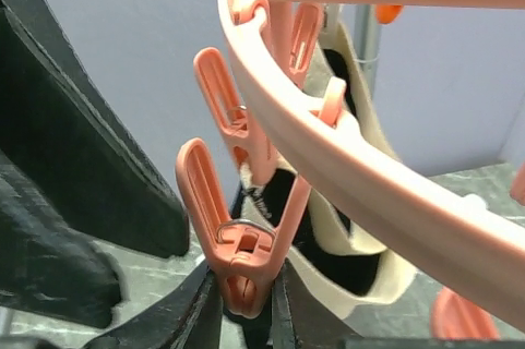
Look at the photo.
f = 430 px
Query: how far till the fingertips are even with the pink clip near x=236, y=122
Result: 4.2 centimeters from the fingertips.
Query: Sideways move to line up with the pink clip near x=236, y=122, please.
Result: Looks like 0.4 centimeters to the left.
